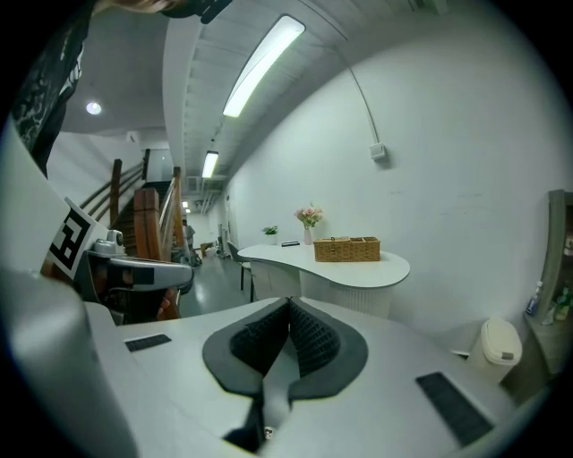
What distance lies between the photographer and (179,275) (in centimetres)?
14.0

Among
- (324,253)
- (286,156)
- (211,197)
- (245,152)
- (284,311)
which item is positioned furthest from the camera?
(211,197)

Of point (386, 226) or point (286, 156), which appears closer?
point (386, 226)

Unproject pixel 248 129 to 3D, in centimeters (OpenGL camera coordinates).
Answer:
(-76.6, 187.4, -209.9)

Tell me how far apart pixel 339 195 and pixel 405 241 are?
0.559m

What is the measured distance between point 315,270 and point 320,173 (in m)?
0.881

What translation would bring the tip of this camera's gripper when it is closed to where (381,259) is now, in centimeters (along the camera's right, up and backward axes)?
(43.4, -8.2, -44.9)

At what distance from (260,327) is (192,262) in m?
4.462

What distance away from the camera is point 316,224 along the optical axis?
1212 mm

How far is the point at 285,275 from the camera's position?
3.305 ft

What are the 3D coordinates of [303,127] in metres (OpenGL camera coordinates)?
(0.132, 1.054, -1.182)

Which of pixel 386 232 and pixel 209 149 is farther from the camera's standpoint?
pixel 209 149

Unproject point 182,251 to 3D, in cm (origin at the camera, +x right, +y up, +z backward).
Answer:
(-194.4, -37.8, -205.6)

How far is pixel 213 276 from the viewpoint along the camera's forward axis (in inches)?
106.91

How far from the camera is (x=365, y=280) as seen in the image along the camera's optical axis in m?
0.407

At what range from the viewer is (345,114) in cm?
82.1

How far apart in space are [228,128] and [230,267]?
3174 millimetres

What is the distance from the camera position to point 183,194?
390.5 cm

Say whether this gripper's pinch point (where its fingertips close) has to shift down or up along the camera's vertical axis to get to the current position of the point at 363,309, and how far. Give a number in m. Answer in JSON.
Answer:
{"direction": "down", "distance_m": 0.250}

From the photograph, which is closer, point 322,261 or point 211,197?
point 322,261

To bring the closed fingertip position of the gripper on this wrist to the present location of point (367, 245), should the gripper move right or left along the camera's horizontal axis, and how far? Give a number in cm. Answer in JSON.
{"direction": "right", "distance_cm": 35.7}

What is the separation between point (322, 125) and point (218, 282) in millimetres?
2954

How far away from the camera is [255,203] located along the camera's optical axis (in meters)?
2.221

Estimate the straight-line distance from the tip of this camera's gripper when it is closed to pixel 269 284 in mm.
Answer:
968

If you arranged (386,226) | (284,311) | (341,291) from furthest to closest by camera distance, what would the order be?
(386,226)
(341,291)
(284,311)

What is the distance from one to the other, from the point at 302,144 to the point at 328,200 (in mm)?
668

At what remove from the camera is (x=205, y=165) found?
8.131 ft
